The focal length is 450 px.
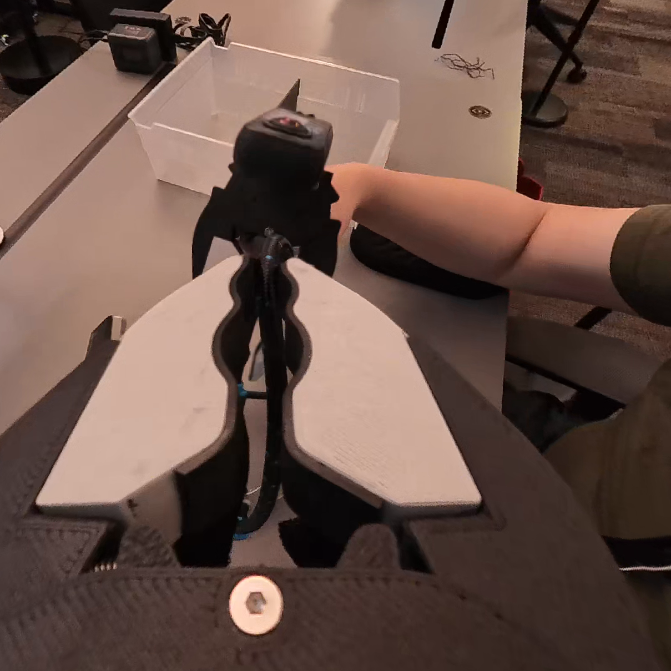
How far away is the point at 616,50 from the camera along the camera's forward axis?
2.350 m

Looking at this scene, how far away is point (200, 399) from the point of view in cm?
7.9

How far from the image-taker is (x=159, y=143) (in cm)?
50.0

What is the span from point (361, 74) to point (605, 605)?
25.24 inches

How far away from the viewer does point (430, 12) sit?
96.4 cm

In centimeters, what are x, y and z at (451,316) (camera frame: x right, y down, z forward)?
(12.1, -2.6, 52.2)

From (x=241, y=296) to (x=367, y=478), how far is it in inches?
2.17

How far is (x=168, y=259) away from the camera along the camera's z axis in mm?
505

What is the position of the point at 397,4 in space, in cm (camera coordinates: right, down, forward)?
(13.0, -75.1, 96.7)

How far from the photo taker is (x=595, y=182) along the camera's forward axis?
1.800 meters

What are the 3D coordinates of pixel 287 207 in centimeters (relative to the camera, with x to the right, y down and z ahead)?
(-3.4, -8.6, 28.4)

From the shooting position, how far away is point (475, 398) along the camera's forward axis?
8.7 cm

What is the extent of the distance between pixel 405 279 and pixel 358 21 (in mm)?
709

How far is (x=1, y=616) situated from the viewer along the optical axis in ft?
0.164

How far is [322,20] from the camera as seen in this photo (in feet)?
2.903
